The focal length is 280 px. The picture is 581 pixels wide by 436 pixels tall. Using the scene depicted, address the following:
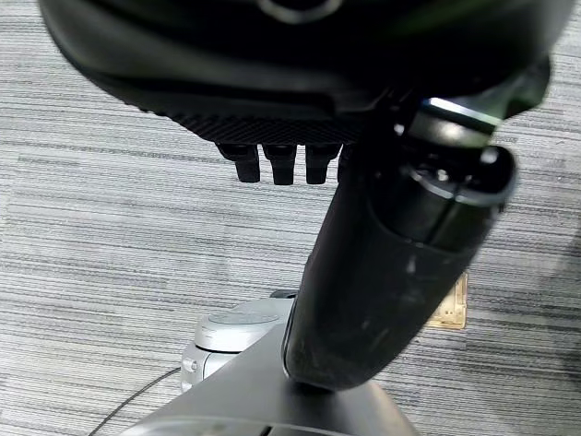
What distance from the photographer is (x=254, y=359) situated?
0.132 meters

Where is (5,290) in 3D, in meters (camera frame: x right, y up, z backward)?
(-0.633, -0.163, -0.638)

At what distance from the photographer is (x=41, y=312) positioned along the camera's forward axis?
0.628 metres

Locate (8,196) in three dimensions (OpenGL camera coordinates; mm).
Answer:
(-630, 46, -654)

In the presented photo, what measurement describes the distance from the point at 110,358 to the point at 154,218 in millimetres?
311

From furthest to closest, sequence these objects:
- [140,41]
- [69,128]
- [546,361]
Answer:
[69,128] → [546,361] → [140,41]

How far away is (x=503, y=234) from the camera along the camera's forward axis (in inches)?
22.60

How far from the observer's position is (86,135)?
2.158ft

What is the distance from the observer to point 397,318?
60mm

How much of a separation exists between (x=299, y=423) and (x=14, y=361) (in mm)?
852

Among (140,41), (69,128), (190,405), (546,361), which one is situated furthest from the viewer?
(69,128)

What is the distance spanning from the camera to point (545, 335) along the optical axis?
1.784 ft

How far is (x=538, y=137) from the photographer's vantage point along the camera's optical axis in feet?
1.942

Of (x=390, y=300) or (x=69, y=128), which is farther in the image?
(x=69, y=128)

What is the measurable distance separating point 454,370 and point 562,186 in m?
0.456

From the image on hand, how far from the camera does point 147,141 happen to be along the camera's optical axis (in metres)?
0.649

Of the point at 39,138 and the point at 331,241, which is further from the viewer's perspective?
the point at 39,138

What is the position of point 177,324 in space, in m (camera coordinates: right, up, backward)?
(-0.239, -0.226, -0.598)

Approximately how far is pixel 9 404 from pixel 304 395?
2.892ft

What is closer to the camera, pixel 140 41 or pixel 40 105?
pixel 140 41

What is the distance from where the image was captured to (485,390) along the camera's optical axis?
0.539 meters

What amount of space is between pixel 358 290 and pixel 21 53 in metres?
1.002

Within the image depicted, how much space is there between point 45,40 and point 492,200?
993 mm
